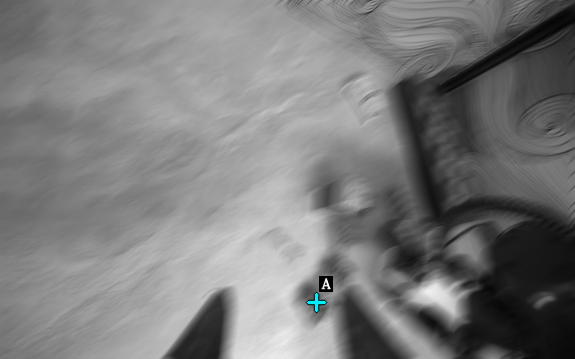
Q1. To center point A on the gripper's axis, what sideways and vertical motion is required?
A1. 4.0 centimetres right, 15.0 centimetres down

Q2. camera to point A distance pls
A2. 25.0 centimetres

